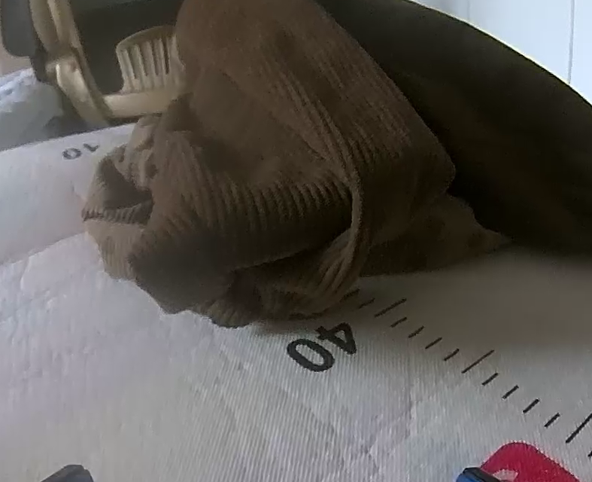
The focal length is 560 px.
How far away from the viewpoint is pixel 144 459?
170 mm

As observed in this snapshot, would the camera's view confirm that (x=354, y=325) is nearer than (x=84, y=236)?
Yes

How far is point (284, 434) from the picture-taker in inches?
6.99

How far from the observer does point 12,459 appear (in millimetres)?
168

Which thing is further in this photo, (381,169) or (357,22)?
(357,22)

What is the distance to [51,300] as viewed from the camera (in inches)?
9.62

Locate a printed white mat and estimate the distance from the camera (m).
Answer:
[196, 411], 0.187 m

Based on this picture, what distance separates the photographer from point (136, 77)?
3.649 feet

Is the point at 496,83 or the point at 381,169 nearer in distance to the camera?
the point at 381,169

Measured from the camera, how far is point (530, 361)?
0.664 ft

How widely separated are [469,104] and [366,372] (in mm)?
139

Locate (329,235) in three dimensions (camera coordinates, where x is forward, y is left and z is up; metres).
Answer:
(0.194, -0.011, 0.002)

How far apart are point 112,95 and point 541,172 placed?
1049 millimetres

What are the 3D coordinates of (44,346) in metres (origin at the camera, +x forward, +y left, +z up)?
(0.219, 0.107, -0.042)

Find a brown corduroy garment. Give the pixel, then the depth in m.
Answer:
(329, 163), 0.192 m

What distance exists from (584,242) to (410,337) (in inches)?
4.54

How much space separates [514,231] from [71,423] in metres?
0.217

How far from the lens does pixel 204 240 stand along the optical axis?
0.603ft

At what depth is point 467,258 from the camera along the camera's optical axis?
260mm
